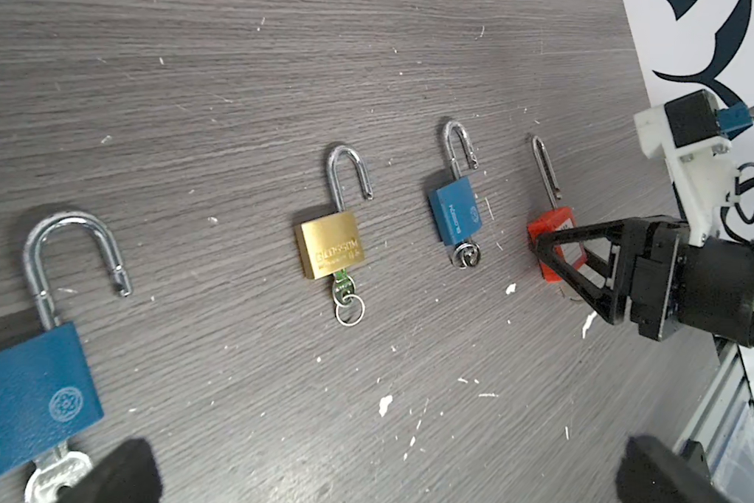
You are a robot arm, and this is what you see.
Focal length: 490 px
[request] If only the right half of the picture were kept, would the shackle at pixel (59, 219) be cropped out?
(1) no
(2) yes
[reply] (2) yes
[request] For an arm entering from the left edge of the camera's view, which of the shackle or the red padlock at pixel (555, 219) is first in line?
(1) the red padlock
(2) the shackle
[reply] (2) the shackle
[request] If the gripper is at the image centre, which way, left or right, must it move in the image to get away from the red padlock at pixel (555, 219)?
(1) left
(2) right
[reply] (1) left
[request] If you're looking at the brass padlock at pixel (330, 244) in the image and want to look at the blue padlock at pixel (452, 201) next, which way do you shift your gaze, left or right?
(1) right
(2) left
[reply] (1) right
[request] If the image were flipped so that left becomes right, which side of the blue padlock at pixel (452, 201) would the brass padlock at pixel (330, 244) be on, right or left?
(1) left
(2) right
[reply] (2) right
